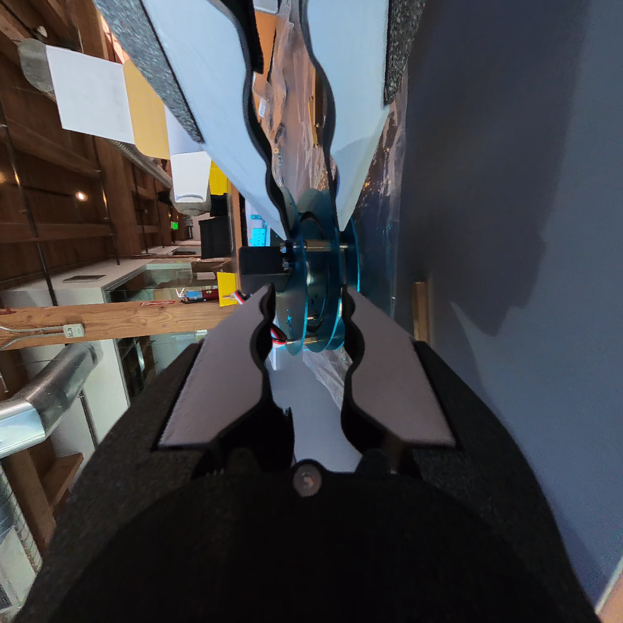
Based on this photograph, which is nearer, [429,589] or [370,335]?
[429,589]

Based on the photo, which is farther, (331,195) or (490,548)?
(331,195)

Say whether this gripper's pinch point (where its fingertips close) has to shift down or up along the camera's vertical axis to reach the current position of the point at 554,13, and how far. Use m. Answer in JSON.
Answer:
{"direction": "up", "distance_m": 0.064}

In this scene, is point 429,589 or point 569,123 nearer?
point 429,589

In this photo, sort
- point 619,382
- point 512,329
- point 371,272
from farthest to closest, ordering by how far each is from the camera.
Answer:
point 371,272, point 512,329, point 619,382

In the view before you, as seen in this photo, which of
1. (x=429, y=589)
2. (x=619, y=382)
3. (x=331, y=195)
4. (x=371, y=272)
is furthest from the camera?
(x=371, y=272)

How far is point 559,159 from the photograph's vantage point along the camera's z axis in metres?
0.07

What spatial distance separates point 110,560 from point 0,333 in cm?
330.7

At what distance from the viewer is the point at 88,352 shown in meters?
3.41

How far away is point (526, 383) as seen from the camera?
0.271 feet

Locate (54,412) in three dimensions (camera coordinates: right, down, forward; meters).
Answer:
(-2.392, 0.943, 2.438)

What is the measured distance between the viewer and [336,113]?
9.9cm

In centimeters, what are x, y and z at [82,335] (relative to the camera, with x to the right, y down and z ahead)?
(-202.9, 21.7, 231.4)

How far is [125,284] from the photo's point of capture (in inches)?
180.80

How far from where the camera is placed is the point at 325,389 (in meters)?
0.26

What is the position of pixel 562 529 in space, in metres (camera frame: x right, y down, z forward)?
(0.073, 0.064, 0.076)

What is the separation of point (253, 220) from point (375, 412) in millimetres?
498

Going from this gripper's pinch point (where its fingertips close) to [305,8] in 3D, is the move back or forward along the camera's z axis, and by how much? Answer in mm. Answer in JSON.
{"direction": "back", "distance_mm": 75}

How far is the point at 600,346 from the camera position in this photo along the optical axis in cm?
6.6

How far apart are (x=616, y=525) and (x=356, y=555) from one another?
74 mm

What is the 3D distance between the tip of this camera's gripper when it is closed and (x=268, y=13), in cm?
34.9

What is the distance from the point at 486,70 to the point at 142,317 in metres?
2.91

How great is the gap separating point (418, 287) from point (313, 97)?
7.64 inches

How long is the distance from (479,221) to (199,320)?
2.83 meters

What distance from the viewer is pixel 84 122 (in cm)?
97.2

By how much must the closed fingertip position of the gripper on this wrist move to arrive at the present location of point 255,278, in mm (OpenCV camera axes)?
(-35, -6, 11)

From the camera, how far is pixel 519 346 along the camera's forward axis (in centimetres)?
8.4
